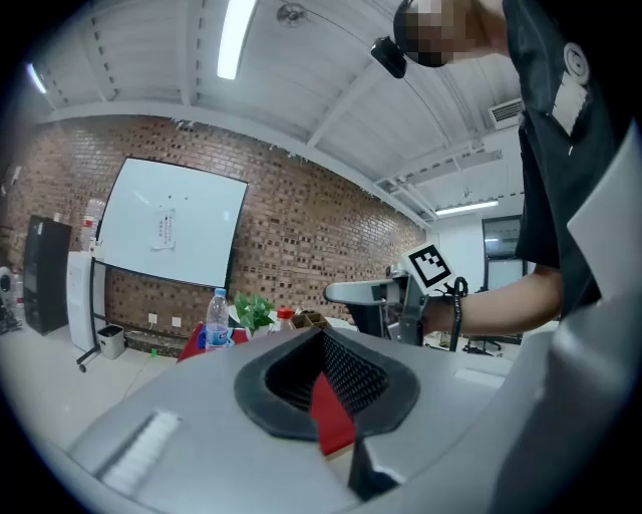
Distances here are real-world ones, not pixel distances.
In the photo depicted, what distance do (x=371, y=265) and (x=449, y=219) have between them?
292.3 cm

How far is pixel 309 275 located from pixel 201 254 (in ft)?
3.808

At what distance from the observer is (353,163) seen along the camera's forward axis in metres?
2.372

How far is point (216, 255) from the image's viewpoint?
104.1 cm

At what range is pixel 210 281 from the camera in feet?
3.312

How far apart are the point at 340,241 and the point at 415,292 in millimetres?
1913

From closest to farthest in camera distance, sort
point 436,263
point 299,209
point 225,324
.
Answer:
point 436,263, point 225,324, point 299,209

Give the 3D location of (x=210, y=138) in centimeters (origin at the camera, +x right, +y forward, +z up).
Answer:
(-125.0, 121.2, 132.2)

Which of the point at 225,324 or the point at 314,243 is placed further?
the point at 314,243

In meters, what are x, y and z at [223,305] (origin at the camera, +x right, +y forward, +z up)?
(-0.293, 0.394, -0.150)

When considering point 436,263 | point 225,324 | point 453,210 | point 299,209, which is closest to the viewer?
point 436,263

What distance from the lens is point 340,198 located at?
211.7 centimetres

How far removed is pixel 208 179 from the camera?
3.285 feet

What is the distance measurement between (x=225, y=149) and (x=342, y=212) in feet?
5.559

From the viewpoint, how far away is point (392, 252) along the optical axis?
2.740 m

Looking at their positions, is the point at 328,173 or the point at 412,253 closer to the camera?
the point at 412,253

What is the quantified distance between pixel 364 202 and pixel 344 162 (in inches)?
31.78

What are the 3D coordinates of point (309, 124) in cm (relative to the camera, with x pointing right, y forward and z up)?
(-16.6, 171.7, 181.6)

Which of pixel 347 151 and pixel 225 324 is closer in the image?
pixel 225 324

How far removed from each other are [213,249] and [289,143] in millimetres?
1643

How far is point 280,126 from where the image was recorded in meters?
1.752

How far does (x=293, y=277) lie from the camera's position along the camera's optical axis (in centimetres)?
169.5

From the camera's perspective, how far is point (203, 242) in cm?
98.9
